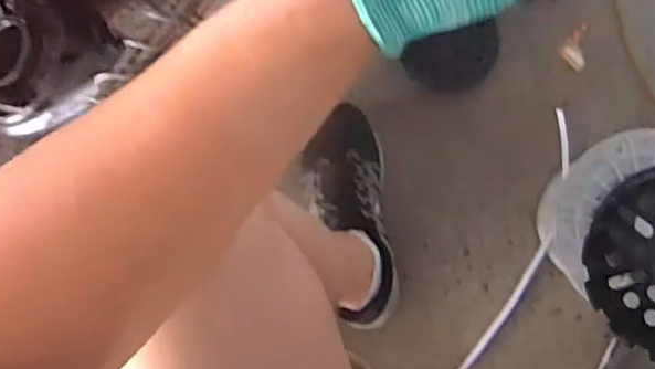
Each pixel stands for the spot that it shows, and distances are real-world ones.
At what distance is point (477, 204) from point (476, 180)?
0.108 feet

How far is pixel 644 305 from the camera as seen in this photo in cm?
41.1

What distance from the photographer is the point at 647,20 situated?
84.3cm

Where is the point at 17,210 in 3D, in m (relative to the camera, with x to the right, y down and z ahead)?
(-0.109, 0.009, 0.258)

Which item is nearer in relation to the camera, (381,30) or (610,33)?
(381,30)

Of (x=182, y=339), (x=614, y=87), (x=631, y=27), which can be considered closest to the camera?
(x=182, y=339)

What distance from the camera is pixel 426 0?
237 mm

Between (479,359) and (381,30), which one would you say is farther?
(479,359)

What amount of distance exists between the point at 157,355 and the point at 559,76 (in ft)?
2.07

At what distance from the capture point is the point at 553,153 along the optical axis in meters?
0.79

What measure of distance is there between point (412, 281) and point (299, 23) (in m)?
0.64

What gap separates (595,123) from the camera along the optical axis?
77.4 cm

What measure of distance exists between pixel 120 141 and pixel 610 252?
335mm

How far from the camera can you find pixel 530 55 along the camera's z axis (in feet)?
2.65

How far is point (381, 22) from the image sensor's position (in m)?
0.24

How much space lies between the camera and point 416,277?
83.2 cm

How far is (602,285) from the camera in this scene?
0.43 m

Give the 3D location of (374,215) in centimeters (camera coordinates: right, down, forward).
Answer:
(6.2, 3.8, 76.2)

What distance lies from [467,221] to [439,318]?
134 mm

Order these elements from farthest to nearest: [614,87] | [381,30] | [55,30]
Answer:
[614,87] → [55,30] → [381,30]

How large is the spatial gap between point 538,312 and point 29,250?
0.69 metres

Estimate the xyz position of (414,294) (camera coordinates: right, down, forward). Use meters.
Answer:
(0.120, 0.146, 0.829)
